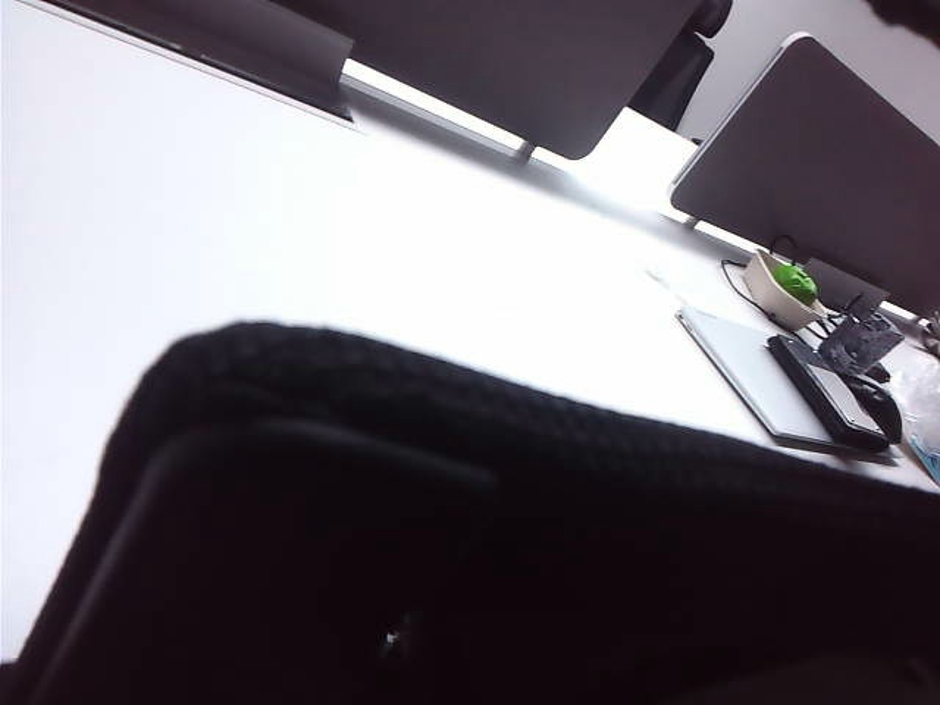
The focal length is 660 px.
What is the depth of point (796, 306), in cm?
111.1
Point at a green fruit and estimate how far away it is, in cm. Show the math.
Location: (790, 278)
Endpoints: (780, 266), (814, 300)
Apparent size = sqrt((814 - 780)^2 + (300 - 266)^2) = 48 px
True size ≈ 8.6 cm
Distance from the camera = focal length * true size / apparent size = 660 * 8.6 / 48 = 118.2 cm
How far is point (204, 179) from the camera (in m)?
0.53
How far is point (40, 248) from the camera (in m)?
0.38
